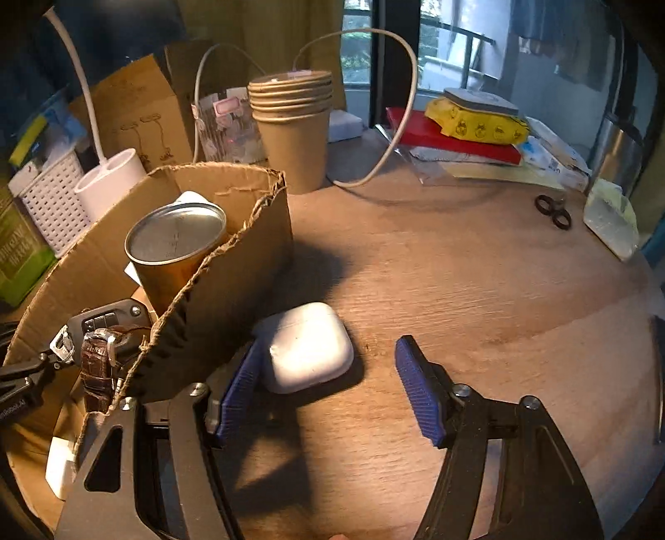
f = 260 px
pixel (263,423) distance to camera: 11.8 centimeters
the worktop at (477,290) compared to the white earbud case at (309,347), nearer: the white earbud case
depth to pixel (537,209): 22.3 centimeters
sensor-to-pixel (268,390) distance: 12.1 centimeters
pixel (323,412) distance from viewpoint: 12.2 centimeters
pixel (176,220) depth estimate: 11.2 centimeters
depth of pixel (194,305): 9.4 centimeters
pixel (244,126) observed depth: 19.9 centimeters
